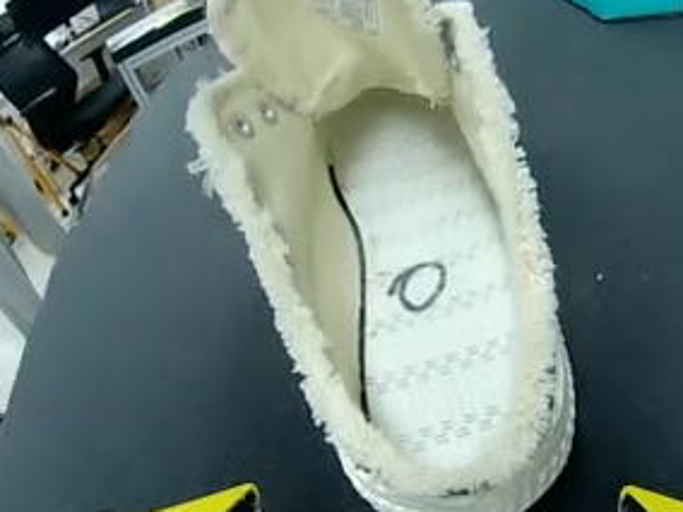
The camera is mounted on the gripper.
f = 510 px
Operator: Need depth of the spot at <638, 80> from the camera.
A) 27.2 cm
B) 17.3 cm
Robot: A
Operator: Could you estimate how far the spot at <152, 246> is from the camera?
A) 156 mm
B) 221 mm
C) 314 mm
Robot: C
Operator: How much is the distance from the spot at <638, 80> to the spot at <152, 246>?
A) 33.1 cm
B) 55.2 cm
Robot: A
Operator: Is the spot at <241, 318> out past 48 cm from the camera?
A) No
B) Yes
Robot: A
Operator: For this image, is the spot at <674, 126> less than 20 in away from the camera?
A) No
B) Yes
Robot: B
